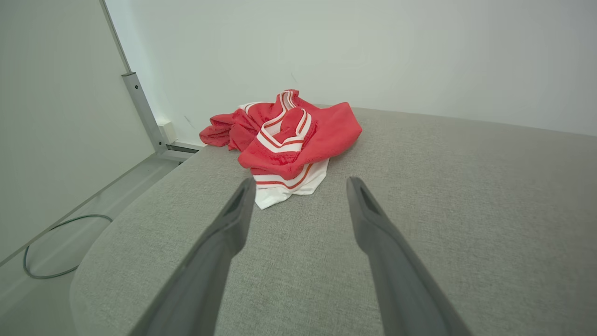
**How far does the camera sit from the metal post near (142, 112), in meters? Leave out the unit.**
0.776

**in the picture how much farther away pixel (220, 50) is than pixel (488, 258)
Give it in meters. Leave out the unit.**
0.496

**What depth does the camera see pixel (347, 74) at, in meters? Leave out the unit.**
0.608

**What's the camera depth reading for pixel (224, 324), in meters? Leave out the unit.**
0.171

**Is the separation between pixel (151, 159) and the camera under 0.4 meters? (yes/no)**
no

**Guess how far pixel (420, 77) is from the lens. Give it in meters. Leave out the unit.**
0.554

